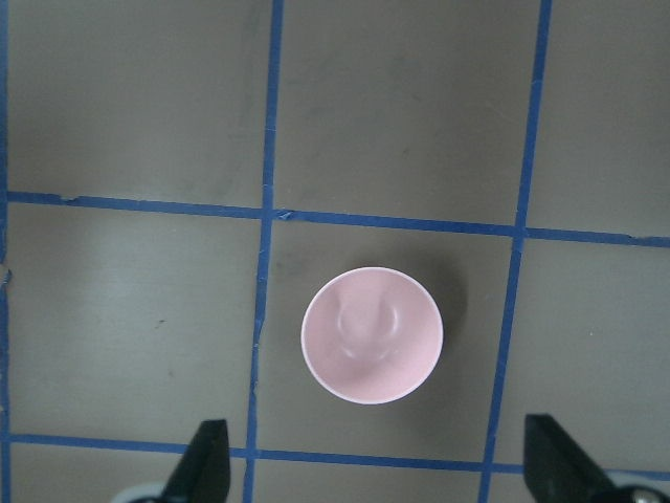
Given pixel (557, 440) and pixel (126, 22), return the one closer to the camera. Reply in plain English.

Depth-wise, of pixel (557, 440) and pixel (126, 22), the nearer is pixel (557, 440).

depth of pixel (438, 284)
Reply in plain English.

In this image, the depth of pixel (438, 284) is roughly 18 inches.

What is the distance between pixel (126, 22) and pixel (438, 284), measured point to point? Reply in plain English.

Between pixel (126, 22) and pixel (438, 284), the distance is 14 inches.

